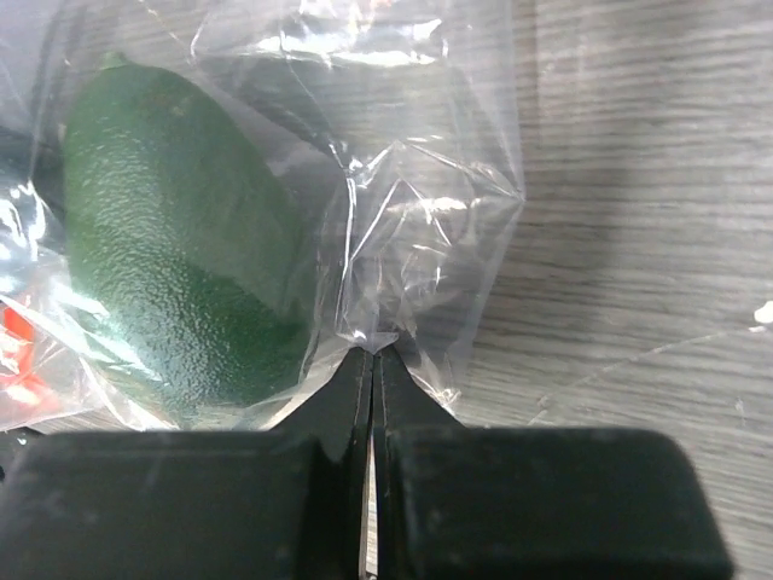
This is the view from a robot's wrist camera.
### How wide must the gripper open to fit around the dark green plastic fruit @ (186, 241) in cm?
5.4 centimetres

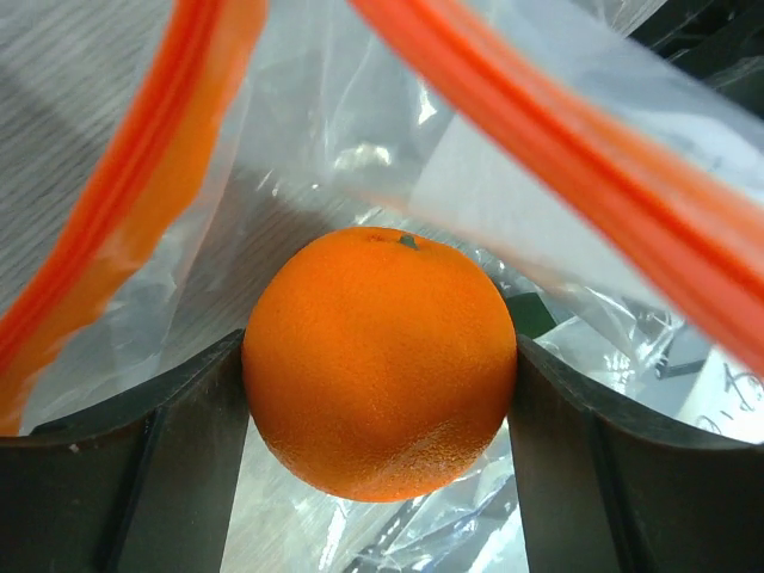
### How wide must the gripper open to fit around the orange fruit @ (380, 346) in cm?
6.9 centimetres

